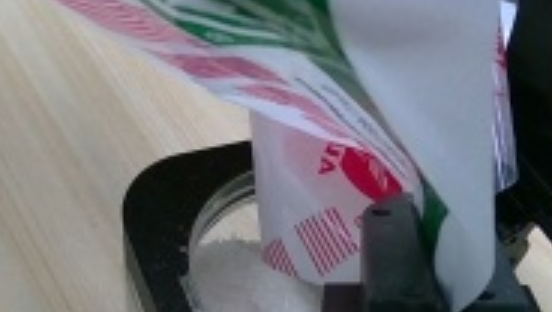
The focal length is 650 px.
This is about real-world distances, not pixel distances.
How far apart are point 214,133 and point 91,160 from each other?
0.050 meters

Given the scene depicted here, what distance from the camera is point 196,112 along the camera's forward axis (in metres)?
0.287

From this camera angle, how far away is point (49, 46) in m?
0.300

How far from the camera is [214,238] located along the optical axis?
151 mm

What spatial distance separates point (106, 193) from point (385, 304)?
187mm

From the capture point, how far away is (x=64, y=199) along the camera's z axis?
0.243 metres

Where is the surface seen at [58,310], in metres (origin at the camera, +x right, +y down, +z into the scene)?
(-0.068, 0.049, 0.212)

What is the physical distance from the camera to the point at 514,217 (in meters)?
0.151

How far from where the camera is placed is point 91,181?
0.822 ft

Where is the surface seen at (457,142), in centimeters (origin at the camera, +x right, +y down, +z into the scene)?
(2.0, -0.2, 7.1)

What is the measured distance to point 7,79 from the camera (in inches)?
11.09

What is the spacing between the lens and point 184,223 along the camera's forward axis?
0.141 meters

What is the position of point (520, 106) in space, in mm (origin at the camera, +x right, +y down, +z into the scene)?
(58, -12, 150)

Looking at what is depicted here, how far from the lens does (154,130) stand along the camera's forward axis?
27.5 centimetres

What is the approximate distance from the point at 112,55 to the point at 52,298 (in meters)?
0.126
